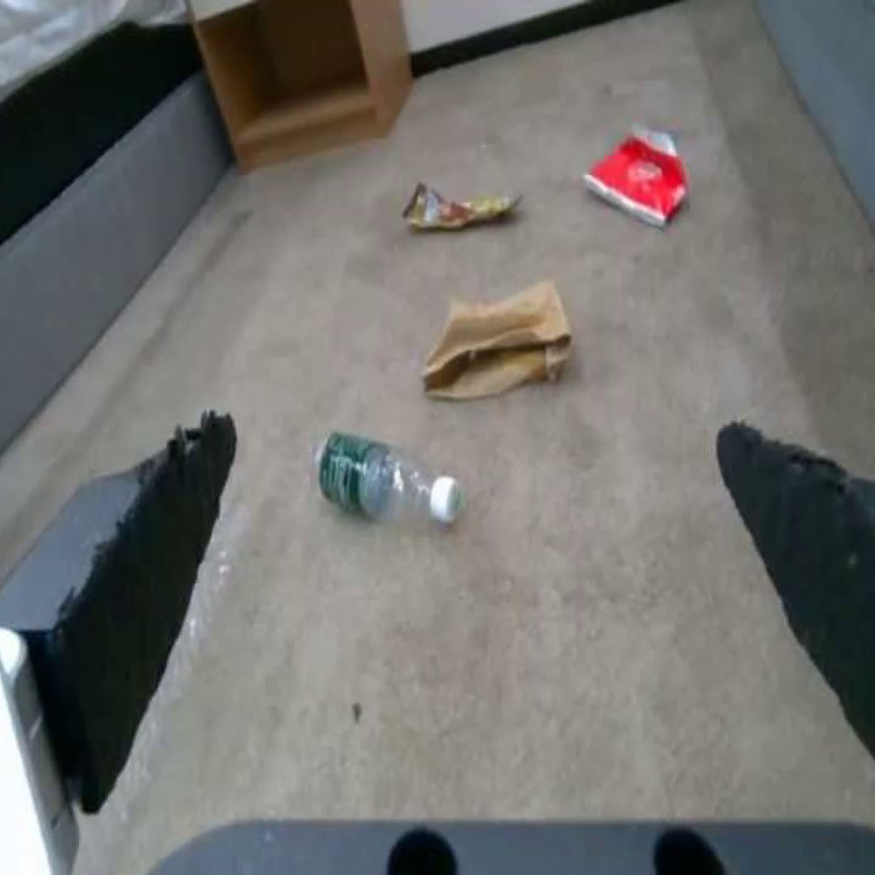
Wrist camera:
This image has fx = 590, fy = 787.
From the viewpoint of this photo, the red packet near (642, 178) is 87.1 cm away.
Of the snack wrapper near (430, 210) and the bottle near (374, 481), the more distant from the viewpoint is the snack wrapper.
End to end, the brown paper near (503, 344) spans about 16.8 cm.
The real-world length of the bottle near (374, 481) comes to approximately 16.0 cm.
The actual distance between the red packet near (642, 178) and the bottle near (374, 481) is close to 56.2 cm.
The camera sees the brown paper near (503, 344) at a depth of 68.2 cm.
